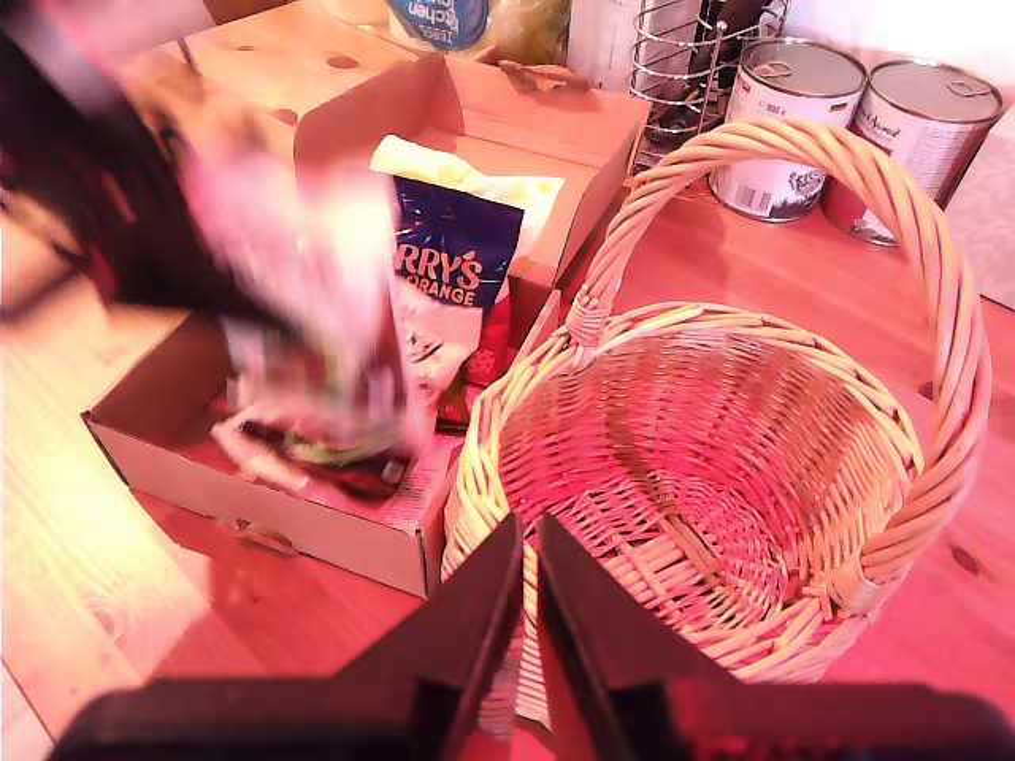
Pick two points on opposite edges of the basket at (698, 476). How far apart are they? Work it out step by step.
True span: about 16.7 cm
Edges: (546, 339), (893, 592)
Span in the image = sqrt((893 - 546)^2 + (592 - 339)^2) = 429 px
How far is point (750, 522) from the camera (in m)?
0.397
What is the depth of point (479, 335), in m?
0.441
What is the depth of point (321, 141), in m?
0.511
